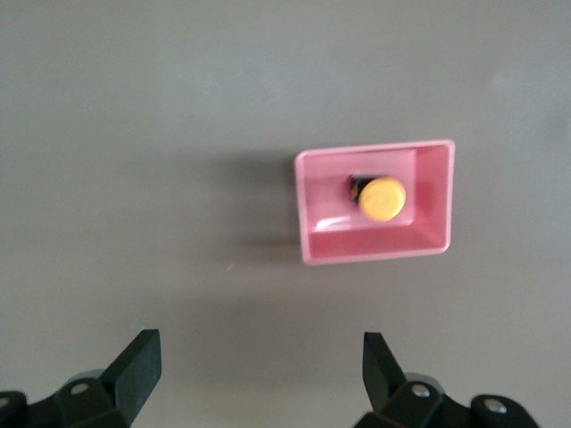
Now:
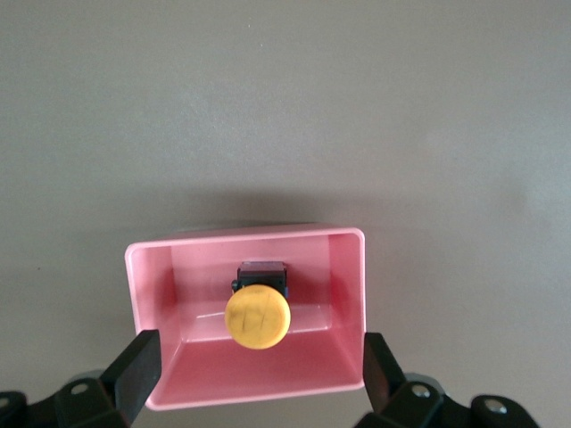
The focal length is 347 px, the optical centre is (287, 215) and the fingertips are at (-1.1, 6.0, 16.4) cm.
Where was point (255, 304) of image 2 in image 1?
[382, 190]
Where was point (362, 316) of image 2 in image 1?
[448, 205]
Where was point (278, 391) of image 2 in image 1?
[388, 253]
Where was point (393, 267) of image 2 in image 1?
[460, 178]
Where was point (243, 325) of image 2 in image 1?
[373, 204]
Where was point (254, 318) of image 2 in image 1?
[381, 199]
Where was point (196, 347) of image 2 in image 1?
[321, 235]
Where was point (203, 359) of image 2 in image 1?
[330, 240]
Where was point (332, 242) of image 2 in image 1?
[419, 157]
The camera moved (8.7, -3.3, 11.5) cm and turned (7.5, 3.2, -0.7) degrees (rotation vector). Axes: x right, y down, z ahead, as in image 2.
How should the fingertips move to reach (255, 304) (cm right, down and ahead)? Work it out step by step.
In image 1: (382, 190)
Lens distortion: small
With the camera's turn undone = (382, 190) rotated by (-7.5, -3.2, 0.7) degrees = (361, 237)
Shift in x = 361 - 255 = 106 px
Pixels from centre = 361 - 287 = 74 px
Depth = (focal length × move right - pixels from centre × move ahead) / shift = (347 × 8.7 - 74 × 11.5) / 106 = (3018.9 - 851) / 106 = 2167.9 / 106 = 20.5 cm
Right of the camera = (x - centre x) × depth / focal length = (255 - 287) × 20.5 / 347 = -1.9 cm
Down from the camera = (y - centre y) × depth / focal length = (304 - 215) × 20.5 / 347 = 5.3 cm
Offset = (right, down, depth) - fingertips = (-1.9, 5.3, 20.5) - (-1.1, 6.0, 16.4) = (-0.8, -0.7, 4.1) cm
Between the fingers? no
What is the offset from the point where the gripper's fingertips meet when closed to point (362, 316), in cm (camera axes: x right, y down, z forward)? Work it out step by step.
In image 1: (448, 205)
Lens distortion: small
With the camera's turn undone = (448, 205) rotated by (-7.5, -3.2, 0.7) degrees = (426, 252)
Shift in x = 426 - 362 = 64 px
Pixels from centre = 426 - 287 = 139 px
Depth = (focal length × move right - pixels from centre × move ahead) / shift = (347 × 8.7 - 139 × 11.5) / 64 = (3018.9 - 1598.5) / 64 = 1420.4 / 64 = 22.2 cm
Right of the camera = (x - centre x) × depth / focal length = (362 - 287) × 22.2 / 347 = 4.8 cm
Down from the camera = (y - centre y) × depth / focal length = (316 - 215) × 22.2 / 347 = 6.5 cm
Offset = (right, down, depth) - fingertips = (4.8, 6.5, 22.2) - (-1.1, 6.0, 16.4) = (5.9, 0.5, 5.8) cm
Between the fingers? no
